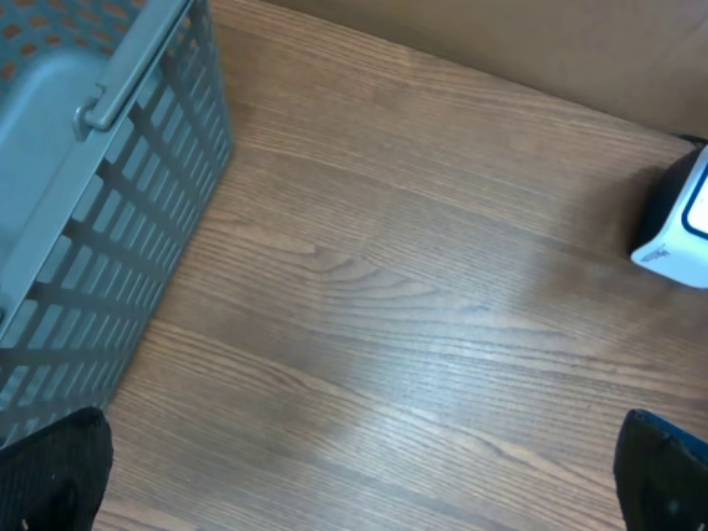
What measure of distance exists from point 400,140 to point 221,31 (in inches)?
9.32

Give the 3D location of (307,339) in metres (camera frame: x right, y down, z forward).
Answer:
(-0.046, 0.073, 0.470)

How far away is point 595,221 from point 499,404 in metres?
0.22

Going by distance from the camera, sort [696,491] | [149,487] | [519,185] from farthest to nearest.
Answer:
[519,185] > [149,487] > [696,491]

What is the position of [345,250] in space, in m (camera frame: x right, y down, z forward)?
(-0.008, -0.016, 0.491)

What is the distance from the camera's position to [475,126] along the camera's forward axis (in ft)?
1.72

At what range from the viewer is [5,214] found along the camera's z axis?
47.6 centimetres

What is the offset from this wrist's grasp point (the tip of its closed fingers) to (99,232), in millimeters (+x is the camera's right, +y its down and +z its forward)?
(-147, -53, 181)

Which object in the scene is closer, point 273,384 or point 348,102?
point 273,384

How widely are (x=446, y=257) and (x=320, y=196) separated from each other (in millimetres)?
144

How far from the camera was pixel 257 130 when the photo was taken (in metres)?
0.51

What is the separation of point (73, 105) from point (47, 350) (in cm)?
33.7

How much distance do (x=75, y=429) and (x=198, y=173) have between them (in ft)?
1.13

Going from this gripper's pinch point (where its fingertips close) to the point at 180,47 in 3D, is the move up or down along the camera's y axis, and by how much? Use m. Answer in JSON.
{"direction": "up", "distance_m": 0.163}

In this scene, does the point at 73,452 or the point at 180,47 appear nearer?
the point at 73,452

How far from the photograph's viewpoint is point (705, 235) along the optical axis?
1.434 feet

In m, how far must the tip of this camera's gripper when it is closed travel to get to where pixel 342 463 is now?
0.39

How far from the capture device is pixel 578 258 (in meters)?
0.50

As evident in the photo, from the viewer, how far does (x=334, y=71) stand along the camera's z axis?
53.2cm

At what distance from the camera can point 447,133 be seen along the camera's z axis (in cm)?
52.1

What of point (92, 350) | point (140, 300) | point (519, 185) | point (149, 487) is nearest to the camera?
point (92, 350)

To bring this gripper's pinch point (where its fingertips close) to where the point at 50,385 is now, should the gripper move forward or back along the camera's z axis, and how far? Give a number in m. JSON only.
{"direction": "forward", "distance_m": 0.201}

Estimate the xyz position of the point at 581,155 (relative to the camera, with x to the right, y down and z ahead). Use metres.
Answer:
(0.250, -0.120, 0.521)

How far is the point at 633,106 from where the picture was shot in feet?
1.69

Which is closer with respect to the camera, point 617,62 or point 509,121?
point 617,62

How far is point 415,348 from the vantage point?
472 mm

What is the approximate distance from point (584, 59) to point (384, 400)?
39.4 cm
